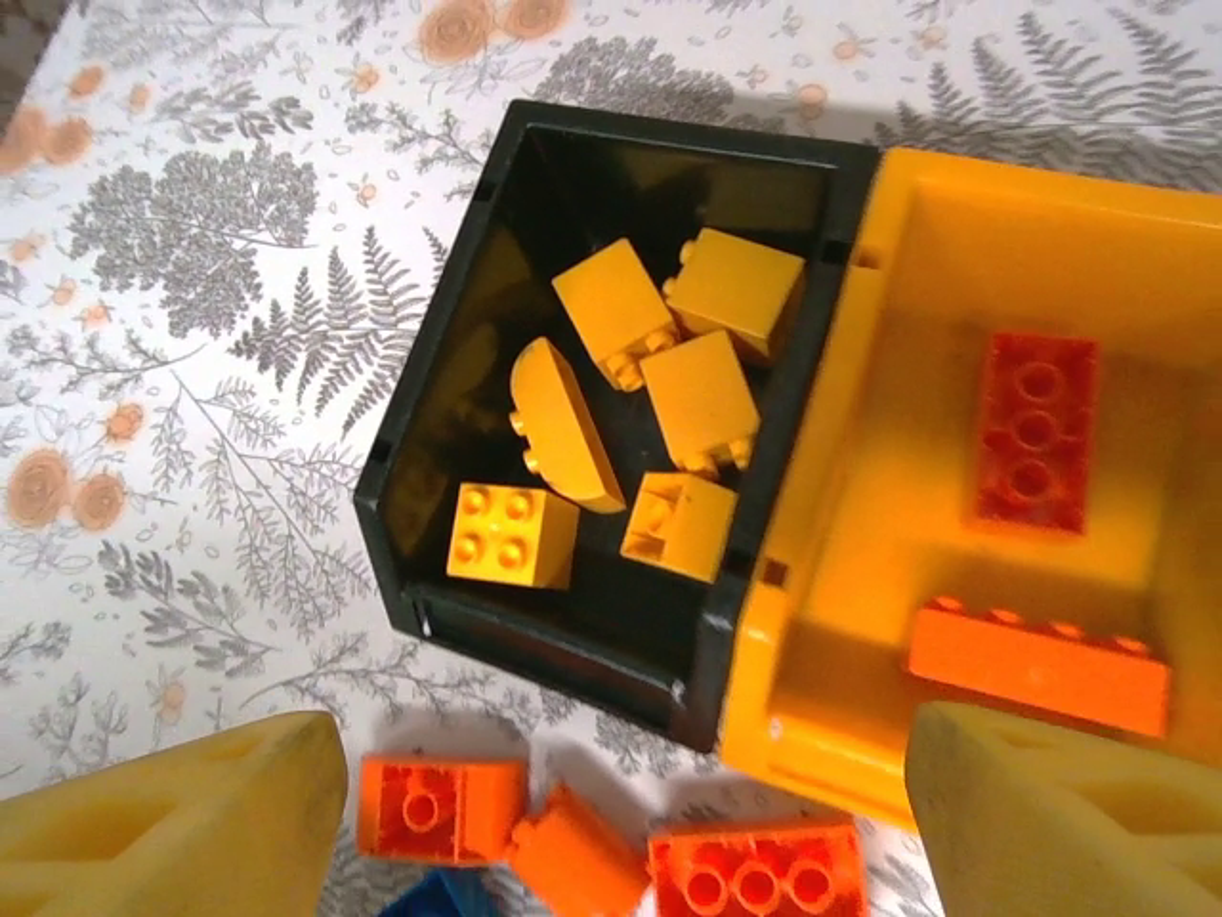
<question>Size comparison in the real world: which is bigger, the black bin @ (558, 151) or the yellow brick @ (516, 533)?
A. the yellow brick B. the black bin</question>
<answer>B. the black bin</answer>
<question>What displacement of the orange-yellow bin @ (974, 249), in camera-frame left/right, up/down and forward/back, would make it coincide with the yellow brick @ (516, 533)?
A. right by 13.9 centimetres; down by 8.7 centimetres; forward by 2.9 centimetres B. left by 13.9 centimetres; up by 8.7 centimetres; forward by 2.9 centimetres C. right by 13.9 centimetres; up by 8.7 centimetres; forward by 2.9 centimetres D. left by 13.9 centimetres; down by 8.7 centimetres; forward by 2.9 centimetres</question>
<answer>D. left by 13.9 centimetres; down by 8.7 centimetres; forward by 2.9 centimetres</answer>
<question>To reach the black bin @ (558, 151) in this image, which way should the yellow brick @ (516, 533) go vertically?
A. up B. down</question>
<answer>A. up</answer>
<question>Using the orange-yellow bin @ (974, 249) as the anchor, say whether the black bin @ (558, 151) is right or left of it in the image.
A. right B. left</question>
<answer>B. left</answer>
